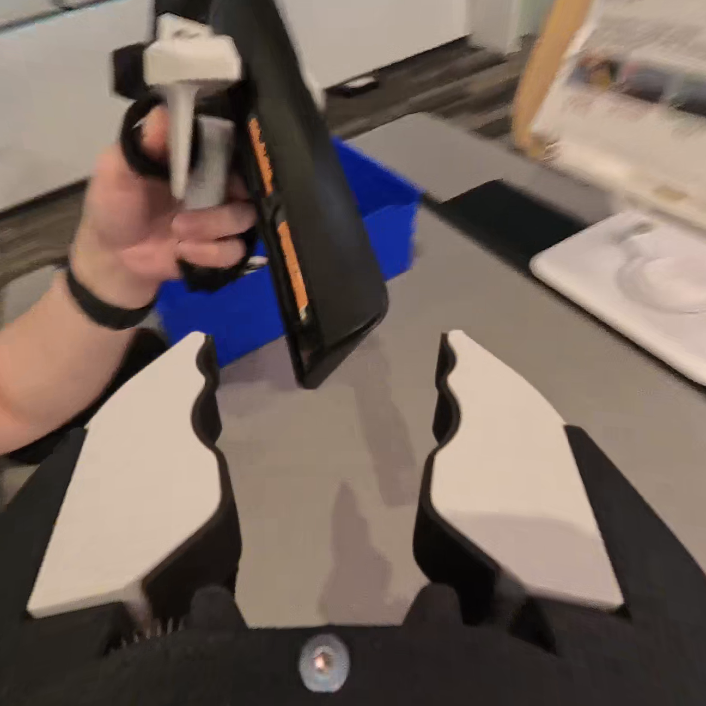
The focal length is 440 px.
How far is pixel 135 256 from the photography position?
0.870 feet

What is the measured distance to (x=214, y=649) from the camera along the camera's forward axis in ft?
0.17

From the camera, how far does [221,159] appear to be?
0.24m

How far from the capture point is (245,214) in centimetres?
25.5

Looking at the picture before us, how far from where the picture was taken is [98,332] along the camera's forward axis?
0.33 meters

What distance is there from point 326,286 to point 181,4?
0.23m

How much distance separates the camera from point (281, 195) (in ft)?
0.45

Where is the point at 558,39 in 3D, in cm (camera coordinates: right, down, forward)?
(17.3, -26.7, 38.5)

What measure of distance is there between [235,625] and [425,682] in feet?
0.08

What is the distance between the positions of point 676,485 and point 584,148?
274mm

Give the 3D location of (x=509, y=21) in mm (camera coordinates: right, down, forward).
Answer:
(988, -2124, 2880)

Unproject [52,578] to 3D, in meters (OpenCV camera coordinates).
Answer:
(-0.043, 0.032, 0.060)

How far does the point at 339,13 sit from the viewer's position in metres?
2.67

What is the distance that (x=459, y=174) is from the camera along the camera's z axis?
2.146 feet

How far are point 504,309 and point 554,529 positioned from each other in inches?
16.70

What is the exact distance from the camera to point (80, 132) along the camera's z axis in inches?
92.02

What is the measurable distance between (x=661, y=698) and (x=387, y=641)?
32 mm
